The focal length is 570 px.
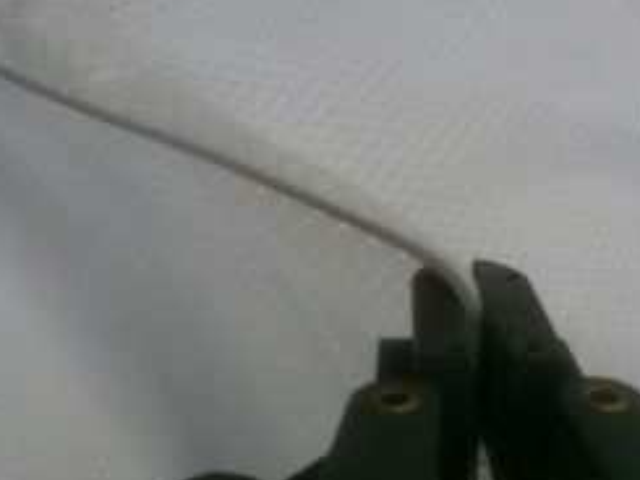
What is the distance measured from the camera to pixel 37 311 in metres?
0.17

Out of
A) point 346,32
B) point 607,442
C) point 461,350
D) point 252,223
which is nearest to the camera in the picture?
point 607,442

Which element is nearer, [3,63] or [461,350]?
[461,350]

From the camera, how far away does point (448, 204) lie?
22.2 cm

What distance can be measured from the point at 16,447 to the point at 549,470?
132 mm

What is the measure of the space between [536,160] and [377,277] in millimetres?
117

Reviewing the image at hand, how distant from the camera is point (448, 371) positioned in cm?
7.5

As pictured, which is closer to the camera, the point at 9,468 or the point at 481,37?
the point at 9,468

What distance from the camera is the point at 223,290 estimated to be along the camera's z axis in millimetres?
178

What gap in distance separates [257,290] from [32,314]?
0.06 metres

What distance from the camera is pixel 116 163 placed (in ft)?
0.61

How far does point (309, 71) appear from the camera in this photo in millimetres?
231

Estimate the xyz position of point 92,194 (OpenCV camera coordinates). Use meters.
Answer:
(-0.066, -0.013, 0.183)

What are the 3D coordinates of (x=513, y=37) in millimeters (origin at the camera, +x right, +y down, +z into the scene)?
(99, -104, 284)

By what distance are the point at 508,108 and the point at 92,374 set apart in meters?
0.20

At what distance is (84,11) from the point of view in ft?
0.69

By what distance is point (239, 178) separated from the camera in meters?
0.19

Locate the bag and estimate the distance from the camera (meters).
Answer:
[513,100], 0.261 meters
